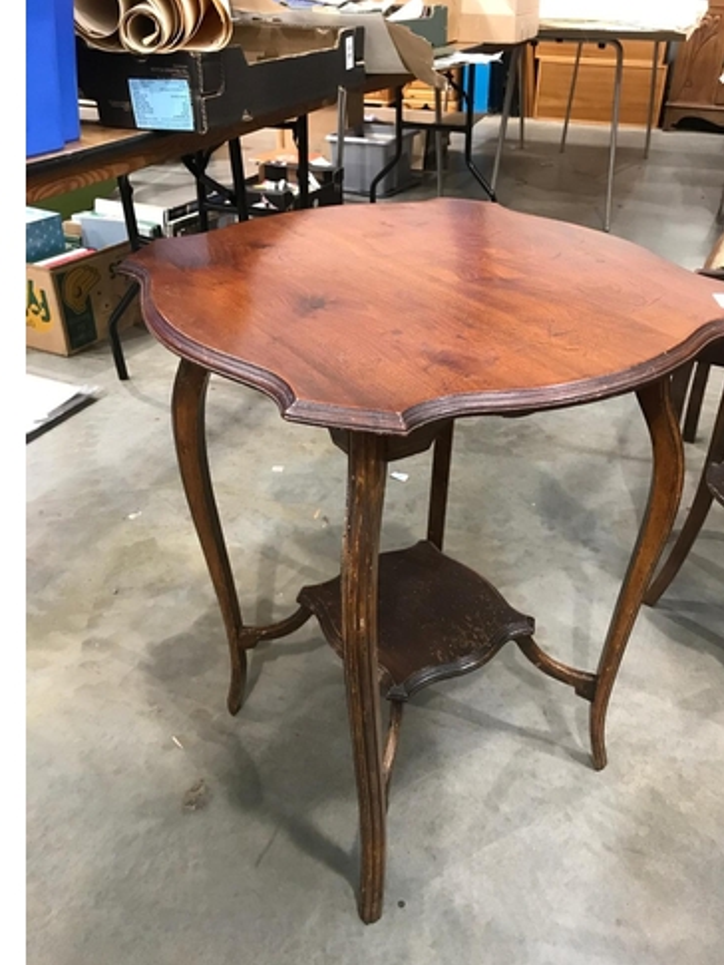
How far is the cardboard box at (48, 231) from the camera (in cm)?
268.6
